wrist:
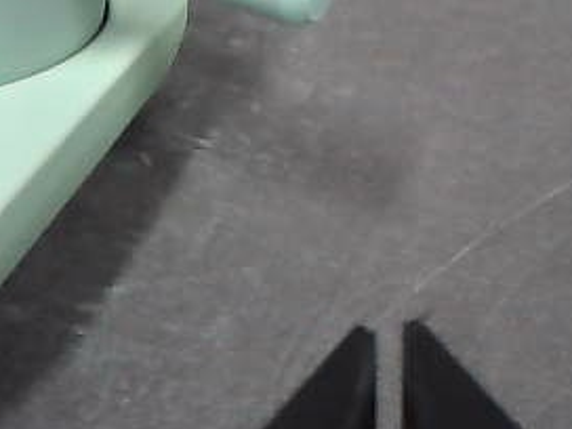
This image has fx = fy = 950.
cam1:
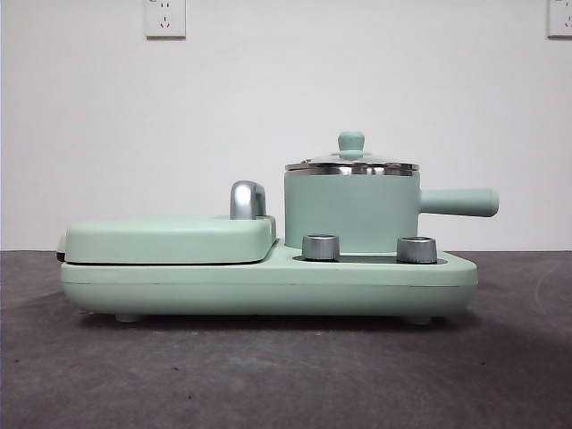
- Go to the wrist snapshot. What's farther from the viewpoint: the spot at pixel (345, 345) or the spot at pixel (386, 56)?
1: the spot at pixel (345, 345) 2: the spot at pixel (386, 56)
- 2
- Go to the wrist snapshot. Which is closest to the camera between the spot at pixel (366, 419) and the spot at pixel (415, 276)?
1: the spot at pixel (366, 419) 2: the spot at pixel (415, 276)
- 1
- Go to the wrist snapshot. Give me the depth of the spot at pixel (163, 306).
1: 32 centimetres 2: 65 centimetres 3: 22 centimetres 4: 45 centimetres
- 1
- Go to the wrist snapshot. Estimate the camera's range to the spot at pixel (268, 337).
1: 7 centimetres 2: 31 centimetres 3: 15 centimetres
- 2
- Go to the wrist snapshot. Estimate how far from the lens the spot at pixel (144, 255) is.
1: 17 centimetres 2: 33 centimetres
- 2
